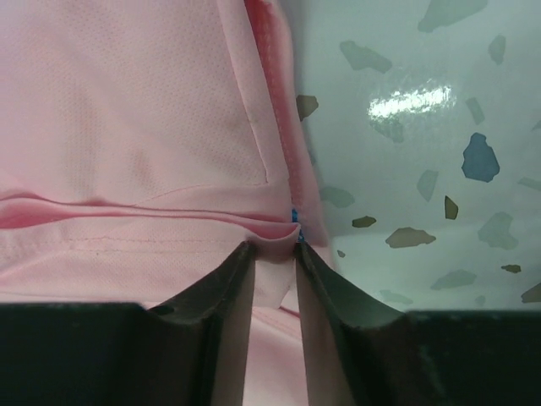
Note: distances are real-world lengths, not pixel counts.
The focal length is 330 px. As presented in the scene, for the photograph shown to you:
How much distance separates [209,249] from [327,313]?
92 mm

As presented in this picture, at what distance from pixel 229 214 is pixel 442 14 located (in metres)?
0.105

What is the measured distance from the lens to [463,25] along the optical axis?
0.103 m

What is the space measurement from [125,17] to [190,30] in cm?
2.1

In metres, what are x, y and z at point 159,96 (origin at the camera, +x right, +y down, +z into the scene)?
(-0.042, -0.039, 0.116)

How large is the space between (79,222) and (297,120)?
0.110 m

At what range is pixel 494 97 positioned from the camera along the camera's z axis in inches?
4.48

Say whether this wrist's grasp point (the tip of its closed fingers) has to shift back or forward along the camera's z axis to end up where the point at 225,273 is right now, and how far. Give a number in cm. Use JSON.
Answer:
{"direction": "back", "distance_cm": 4.7}

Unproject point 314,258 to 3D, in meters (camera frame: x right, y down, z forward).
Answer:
(0.013, 0.018, 0.120)

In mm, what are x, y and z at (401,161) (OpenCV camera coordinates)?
(49, -19, 131)

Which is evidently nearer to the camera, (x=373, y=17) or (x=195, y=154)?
(x=373, y=17)

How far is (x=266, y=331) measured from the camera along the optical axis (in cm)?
19.7

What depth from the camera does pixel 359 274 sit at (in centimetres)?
16.8

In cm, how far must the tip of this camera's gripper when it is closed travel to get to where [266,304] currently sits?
4.0

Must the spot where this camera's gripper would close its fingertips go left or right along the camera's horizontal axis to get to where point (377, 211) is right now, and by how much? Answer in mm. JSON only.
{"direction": "right", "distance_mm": 45}

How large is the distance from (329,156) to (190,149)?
5.5cm

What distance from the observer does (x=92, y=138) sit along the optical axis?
13.2 centimetres

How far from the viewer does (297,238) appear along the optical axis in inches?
5.69

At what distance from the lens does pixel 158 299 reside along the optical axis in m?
0.171

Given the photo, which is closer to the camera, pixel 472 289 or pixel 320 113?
pixel 320 113

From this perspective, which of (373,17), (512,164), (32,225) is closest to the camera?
(373,17)

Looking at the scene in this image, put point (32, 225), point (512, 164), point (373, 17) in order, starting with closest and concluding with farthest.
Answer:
point (373, 17)
point (512, 164)
point (32, 225)

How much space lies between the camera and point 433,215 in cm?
14.3

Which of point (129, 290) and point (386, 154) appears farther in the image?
point (129, 290)

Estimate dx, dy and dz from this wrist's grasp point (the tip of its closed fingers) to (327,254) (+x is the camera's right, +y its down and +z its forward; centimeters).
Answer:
(2.6, 0.4, 1.2)

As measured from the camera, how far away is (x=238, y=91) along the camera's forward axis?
11.5cm
